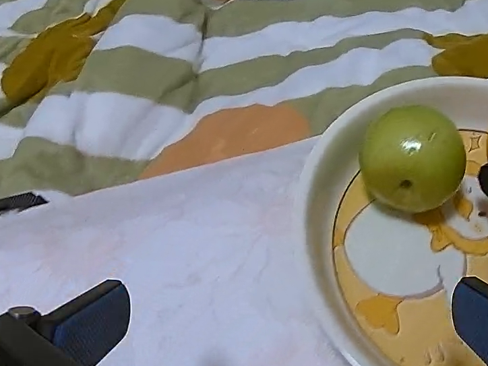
The camera is separated from the cream plate by 9in.
To fit around the green apple, the fingers should spread 2in.
